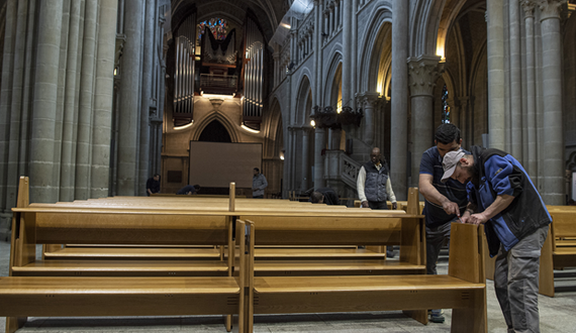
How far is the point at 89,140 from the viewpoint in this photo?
702 cm

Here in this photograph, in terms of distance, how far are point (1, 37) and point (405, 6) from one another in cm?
1438

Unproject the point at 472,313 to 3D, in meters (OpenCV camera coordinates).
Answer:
(1.09, 0.86, 2.81)

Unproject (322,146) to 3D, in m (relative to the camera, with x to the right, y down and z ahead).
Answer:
(1.49, -0.84, 20.47)

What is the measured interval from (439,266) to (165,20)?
2056cm

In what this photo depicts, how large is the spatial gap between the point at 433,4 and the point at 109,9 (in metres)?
8.23

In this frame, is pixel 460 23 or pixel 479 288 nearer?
pixel 479 288

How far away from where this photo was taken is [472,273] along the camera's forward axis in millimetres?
2793

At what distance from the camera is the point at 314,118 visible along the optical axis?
17562 millimetres

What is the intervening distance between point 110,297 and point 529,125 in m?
8.18

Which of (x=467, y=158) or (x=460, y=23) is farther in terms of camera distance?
(x=460, y=23)

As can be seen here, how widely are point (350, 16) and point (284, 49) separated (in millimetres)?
12312

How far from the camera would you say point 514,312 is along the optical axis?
272cm

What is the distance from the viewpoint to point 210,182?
25.2m

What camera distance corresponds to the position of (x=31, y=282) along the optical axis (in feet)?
8.47

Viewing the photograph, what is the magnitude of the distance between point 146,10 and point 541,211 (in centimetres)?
1431

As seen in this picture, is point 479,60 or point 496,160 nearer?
point 496,160

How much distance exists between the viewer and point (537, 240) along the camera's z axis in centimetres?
272

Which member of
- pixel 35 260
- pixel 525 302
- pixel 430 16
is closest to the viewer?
pixel 525 302

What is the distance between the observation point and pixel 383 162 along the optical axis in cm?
654

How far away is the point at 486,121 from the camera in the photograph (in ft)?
65.9

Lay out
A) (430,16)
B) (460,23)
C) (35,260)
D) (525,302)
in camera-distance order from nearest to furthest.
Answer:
1. (525,302)
2. (35,260)
3. (430,16)
4. (460,23)

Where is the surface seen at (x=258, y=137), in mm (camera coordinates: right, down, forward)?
(-2167, -2107, 35061)
